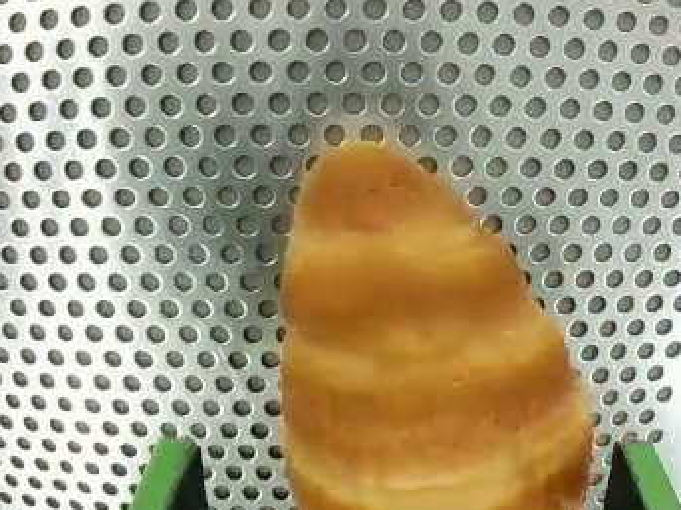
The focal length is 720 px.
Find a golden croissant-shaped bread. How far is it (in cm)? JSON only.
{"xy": [437, 415], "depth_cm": 13.1}
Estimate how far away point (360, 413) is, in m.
0.133
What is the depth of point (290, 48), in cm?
14.8
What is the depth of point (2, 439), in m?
0.176
